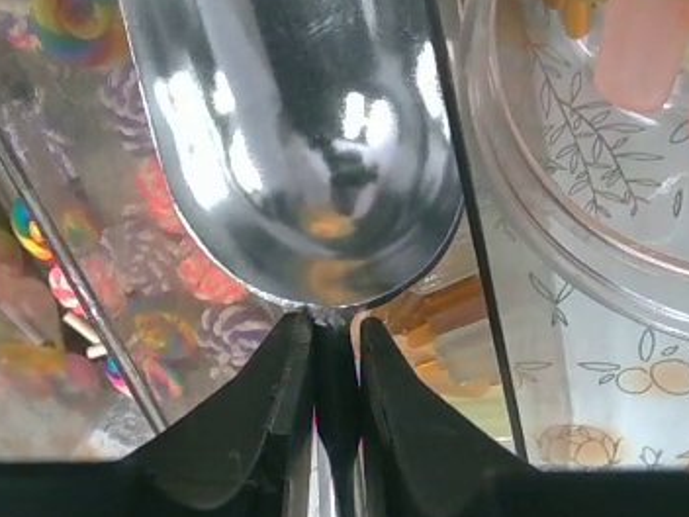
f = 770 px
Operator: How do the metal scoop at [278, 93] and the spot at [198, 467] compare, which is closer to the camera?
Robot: The spot at [198, 467]
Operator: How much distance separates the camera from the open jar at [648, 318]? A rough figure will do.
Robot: 19 cm
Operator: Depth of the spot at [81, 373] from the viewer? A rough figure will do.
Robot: 27 cm
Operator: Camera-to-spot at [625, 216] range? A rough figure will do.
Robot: 17 cm
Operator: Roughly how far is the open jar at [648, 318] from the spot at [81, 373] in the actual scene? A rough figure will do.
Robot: 19 cm
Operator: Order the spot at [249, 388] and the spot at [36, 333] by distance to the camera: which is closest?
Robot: The spot at [249, 388]
